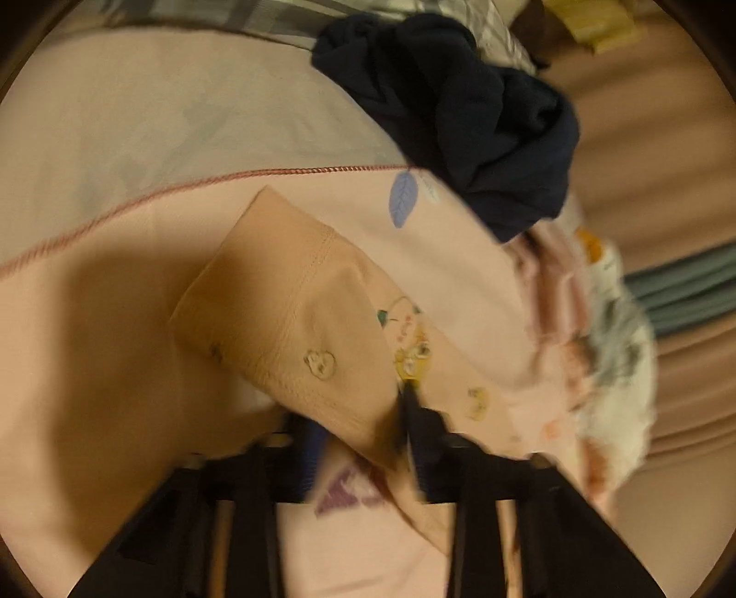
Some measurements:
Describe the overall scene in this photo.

A black two-fingered gripper reaches toward a soft, light-coloured printed fabric lying on a pale pink cloth with a red stitched edge. A bunched dark navy cloth lies near the top, and more fabrics in pink, white, green and brown tones are on the right. The image is somewhat blurry and warmly lit.

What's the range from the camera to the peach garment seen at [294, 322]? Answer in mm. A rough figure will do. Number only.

99

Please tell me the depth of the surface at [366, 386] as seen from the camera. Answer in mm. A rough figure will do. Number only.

107

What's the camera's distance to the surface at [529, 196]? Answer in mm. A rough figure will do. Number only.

196

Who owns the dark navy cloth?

Can't tell from the photo.

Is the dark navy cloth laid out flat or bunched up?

Bunched up.

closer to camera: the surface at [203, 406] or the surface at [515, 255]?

surface at [203, 406]

